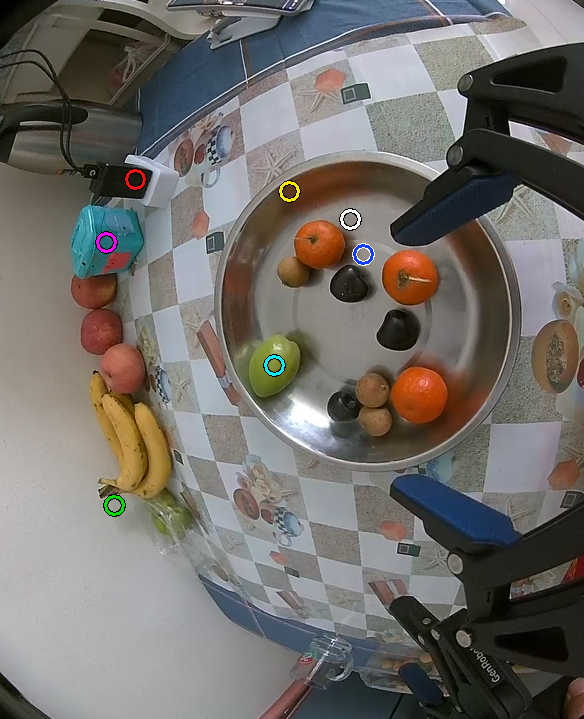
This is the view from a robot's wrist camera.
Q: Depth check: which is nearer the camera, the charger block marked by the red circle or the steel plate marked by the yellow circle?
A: steel plate
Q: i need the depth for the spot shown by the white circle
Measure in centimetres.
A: 20.5
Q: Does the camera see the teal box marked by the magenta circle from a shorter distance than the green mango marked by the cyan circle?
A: no
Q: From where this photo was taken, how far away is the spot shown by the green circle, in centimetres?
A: 45.5
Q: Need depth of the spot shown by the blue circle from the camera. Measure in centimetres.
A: 20.9
